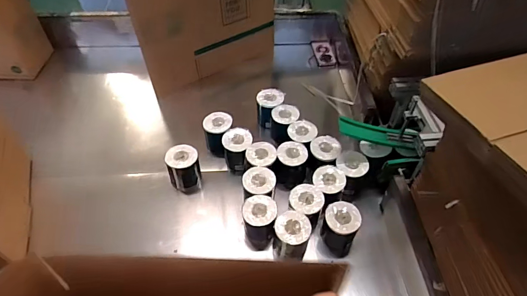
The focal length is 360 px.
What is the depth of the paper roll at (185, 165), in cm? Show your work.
Endpoints: (185, 144), (185, 193)
Actual size ~ 15.4 cm
Size in the image = 193 - 144 = 49 px
Depth = focal length * actual size / size in the image = 360 * 15.4 / 49 = 113.1 cm
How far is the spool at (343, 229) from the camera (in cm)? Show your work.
Endpoints: (341, 200), (341, 257)
Actual size ~ 15.7 cm
Size in the image = 257 - 200 = 57 px
Depth = focal length * actual size / size in the image = 360 * 15.7 / 57 = 99.2 cm
